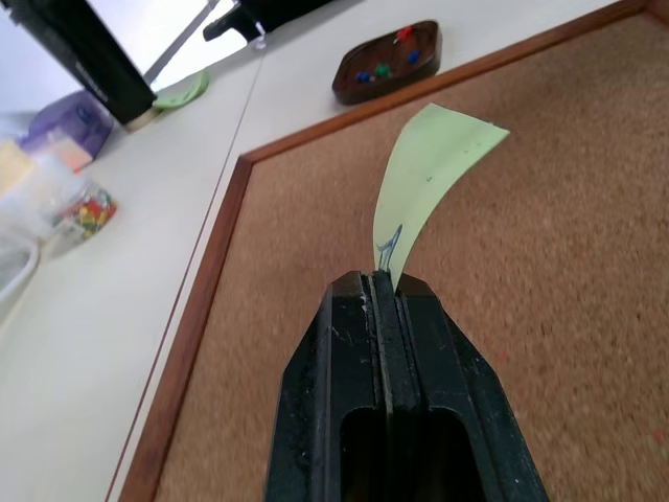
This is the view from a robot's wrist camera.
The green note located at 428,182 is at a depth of 4 in.
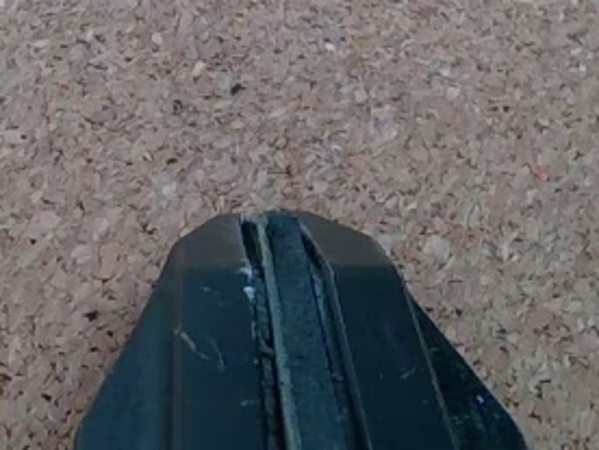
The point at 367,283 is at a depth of 3 in.
